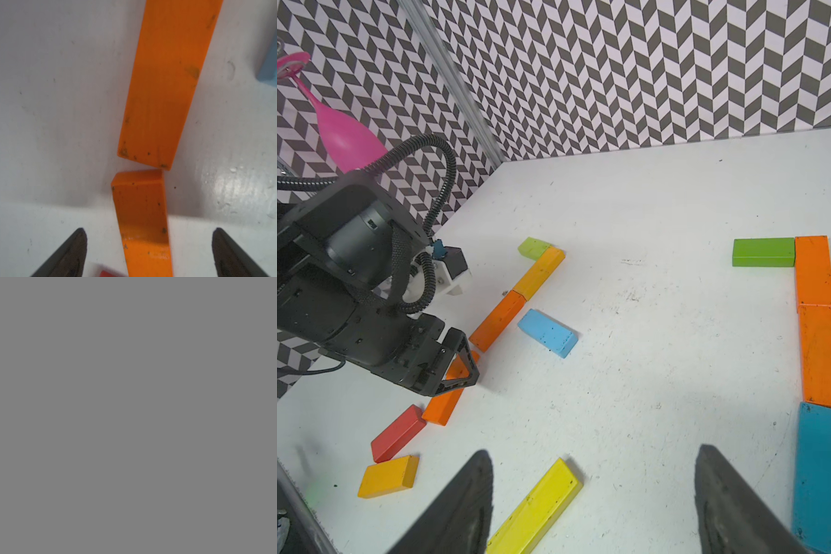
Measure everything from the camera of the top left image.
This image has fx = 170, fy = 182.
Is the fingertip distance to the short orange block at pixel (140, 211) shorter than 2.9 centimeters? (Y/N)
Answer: Y
